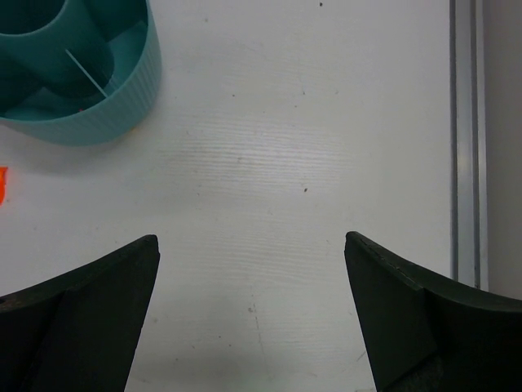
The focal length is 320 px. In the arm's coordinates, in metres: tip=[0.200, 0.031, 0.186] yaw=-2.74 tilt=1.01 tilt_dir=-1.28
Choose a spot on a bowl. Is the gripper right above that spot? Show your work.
Bowl: pixel (73, 73)
Going straight down, the gripper lands at: (228, 239)
Error right in the image ≈ -0.119 m
Error up in the image ≈ 0.121 m
Image right, in the arm's axes = (cos(yaw), sin(yaw)) = (cos(-2.74), sin(-2.74)) = (-0.920, -0.391)
Image up, in the arm's axes = (-sin(yaw), cos(yaw)) = (0.391, -0.920)
Move = error right * image right + error up * image up = -0.119 * (-0.920, -0.391) + 0.121 * (0.391, -0.920) = (0.157, -0.065) m
Goal = tip + move = (0.200, 0.031) + (0.157, -0.065) = (0.357, -0.034) m
Distance to move = sqrt(0.157^2 + (-0.065)^2) = 0.170 m
Lined up (within 0.02 m)? 0.170 >= 0.02, so no
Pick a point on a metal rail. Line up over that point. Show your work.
Metal rail: pixel (464, 140)
Going straight down, the gripper lands at: (228, 239)
Error right in the image ≈ 0.282 m
Error up in the image ≈ 0.115 m
Image right, in the arm's axes = (cos(yaw), sin(yaw)) = (cos(-2.74), sin(-2.74)) = (-0.920, -0.391)
Image up, in the arm's axes = (-sin(yaw), cos(yaw)) = (0.391, -0.920)
Move = error right * image right + error up * image up = 0.282 * (-0.920, -0.391) + 0.115 * (0.391, -0.920) = (-0.214, -0.216) m
Goal = tip + move = (0.200, 0.031) + (-0.214, -0.216) = (-0.014, -0.185) m
Distance to move = sqrt((-0.214)^2 + (-0.216)^2) = 0.304 m
Lined up before moving (within 0.02 m)? 0.304 >= 0.02, so no
